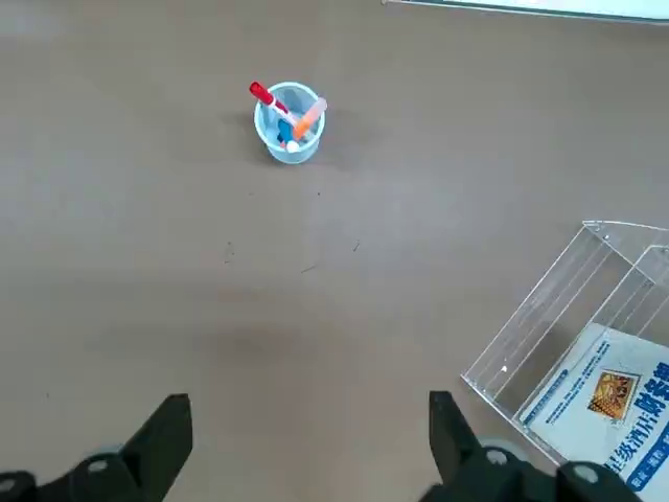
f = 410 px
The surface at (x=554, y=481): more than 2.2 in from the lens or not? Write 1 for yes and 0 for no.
1
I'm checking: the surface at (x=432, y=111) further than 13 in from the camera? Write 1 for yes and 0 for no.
1
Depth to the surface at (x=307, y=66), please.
23.9 in
